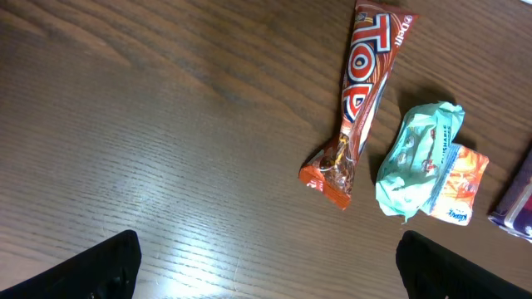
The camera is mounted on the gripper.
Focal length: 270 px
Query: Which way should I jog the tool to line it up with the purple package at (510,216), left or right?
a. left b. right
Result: b
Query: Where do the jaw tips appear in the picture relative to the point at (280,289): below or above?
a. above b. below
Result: a
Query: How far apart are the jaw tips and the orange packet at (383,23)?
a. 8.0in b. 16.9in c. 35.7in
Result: a
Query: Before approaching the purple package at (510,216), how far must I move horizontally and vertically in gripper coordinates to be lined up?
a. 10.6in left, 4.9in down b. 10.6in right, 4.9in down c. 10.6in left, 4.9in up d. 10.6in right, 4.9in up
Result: b
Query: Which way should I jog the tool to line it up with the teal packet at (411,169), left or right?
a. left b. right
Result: b
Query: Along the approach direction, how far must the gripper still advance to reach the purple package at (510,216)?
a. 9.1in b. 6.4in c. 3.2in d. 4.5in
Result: b
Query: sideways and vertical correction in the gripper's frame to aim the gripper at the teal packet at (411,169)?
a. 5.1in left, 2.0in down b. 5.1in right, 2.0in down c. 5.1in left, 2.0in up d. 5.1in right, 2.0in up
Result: b
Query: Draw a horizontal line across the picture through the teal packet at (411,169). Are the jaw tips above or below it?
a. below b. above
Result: a
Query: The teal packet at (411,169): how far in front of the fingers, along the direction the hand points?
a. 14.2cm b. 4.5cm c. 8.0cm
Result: a
